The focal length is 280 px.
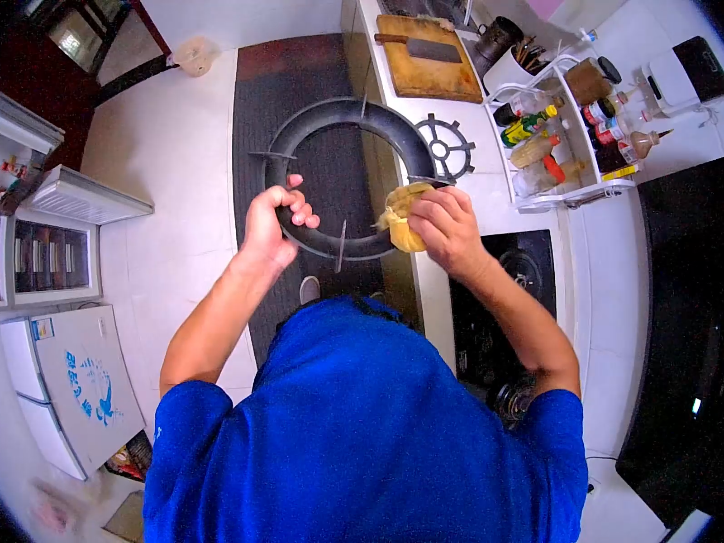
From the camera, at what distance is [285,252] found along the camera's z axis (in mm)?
342

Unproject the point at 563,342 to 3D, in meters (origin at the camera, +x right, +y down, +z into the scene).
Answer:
(0.298, 0.105, 0.321)

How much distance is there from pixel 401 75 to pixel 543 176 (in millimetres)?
538

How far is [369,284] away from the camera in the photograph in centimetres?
131.4

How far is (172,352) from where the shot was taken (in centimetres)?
30.0

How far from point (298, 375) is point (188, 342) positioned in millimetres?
152

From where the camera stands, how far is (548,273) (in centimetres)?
81.6

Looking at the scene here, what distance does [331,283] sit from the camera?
1.420 meters

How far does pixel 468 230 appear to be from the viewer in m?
0.341

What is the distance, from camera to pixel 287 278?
141.0 centimetres

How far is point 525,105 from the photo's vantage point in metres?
0.635

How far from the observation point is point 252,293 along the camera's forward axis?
326mm

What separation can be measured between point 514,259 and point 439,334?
0.353 meters

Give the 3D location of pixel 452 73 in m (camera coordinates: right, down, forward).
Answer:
(0.304, -0.666, 0.725)

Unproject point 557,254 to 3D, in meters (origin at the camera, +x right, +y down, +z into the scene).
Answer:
(0.711, -0.062, 0.827)
